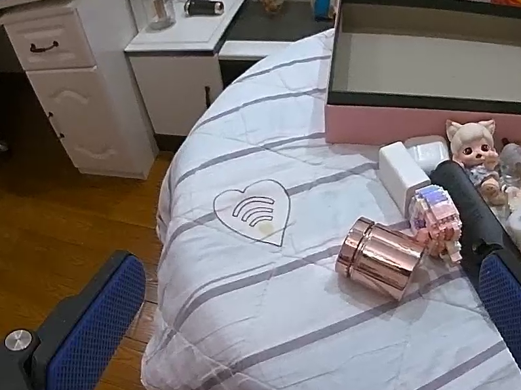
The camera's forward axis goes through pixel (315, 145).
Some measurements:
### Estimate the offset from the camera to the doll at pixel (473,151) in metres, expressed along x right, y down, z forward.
(0.145, 0.013, 0.334)

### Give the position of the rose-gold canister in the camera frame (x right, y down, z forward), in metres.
(0.047, 0.081, 0.259)

